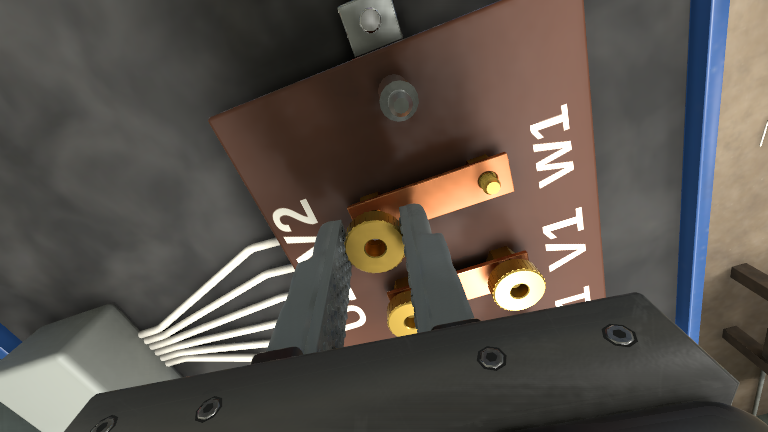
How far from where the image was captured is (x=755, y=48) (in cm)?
105.0

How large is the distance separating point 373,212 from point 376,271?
0.03 m

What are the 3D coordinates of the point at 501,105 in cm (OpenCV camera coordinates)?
(5.4, -5.1, 15.4)

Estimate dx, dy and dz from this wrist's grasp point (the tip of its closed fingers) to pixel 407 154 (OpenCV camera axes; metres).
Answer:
(0.016, -0.037, 0.010)

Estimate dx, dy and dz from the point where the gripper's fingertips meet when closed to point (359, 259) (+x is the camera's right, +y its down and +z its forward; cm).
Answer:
(-0.6, 1.1, -1.0)

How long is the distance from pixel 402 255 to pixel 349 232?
0.03m

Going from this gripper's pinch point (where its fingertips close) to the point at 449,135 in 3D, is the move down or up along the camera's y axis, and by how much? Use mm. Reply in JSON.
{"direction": "up", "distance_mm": 45}

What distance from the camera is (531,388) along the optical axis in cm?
5.0

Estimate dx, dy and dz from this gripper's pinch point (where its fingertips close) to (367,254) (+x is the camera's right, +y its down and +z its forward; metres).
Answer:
(-0.003, 0.009, -0.010)

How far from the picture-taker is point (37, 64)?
0.520ft

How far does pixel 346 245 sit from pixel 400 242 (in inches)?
0.89

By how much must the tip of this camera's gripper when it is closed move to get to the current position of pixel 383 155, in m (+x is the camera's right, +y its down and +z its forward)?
(0.004, -0.036, 0.010)

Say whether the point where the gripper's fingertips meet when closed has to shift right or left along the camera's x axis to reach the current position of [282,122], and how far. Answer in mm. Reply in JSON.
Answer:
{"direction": "left", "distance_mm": 43}

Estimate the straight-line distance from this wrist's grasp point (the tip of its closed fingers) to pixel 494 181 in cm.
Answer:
5.8

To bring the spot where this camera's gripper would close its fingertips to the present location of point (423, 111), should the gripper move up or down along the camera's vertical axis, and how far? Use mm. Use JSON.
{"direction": "up", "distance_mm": 55}

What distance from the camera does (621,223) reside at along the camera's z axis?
0.678 feet

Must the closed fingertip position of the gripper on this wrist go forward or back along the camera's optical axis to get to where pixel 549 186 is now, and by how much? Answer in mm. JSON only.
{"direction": "forward", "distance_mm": 20}

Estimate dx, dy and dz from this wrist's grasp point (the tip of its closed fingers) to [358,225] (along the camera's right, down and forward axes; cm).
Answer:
(-0.6, -0.3, -1.7)

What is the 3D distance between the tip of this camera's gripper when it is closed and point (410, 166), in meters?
0.04

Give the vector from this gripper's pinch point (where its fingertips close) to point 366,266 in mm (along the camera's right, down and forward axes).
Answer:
(-3, 15, -8)
